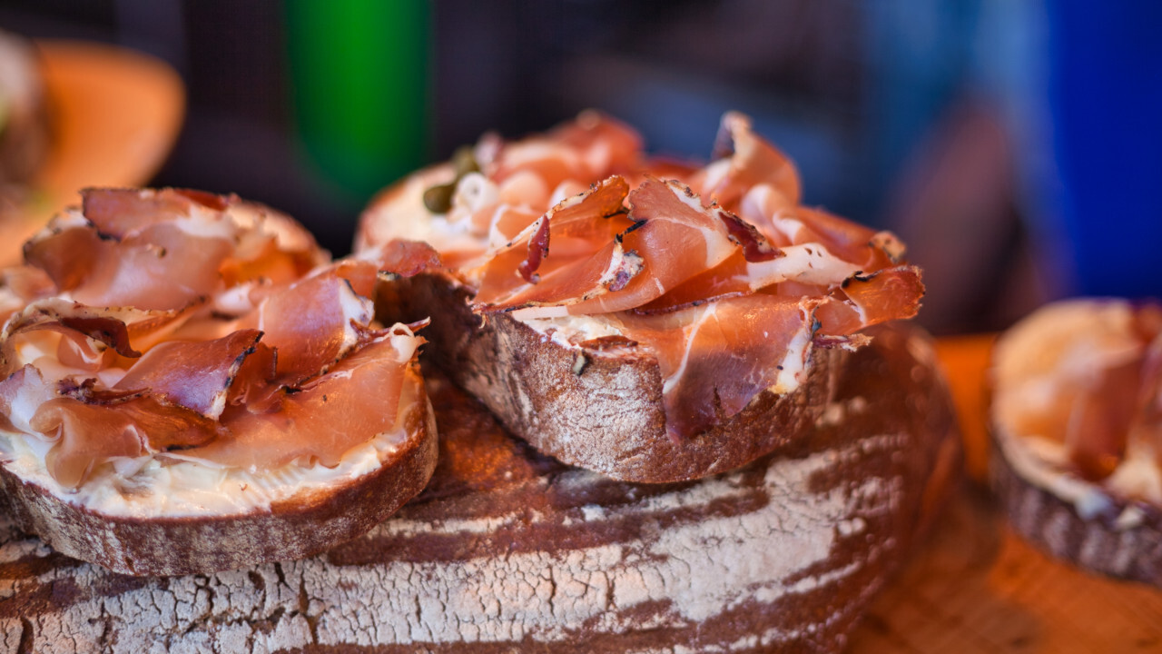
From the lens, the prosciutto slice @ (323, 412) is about 219 millimetres away.
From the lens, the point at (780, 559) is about 248 millimetres away.
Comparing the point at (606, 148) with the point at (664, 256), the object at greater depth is the point at (606, 148).
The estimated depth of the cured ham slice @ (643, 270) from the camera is 222 millimetres.
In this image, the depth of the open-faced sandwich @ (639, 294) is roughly 222 millimetres.
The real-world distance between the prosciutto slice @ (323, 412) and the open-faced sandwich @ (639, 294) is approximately 60 millimetres.
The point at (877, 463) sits 267 millimetres from the camera.
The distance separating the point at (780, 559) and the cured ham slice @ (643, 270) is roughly 69 millimetres.
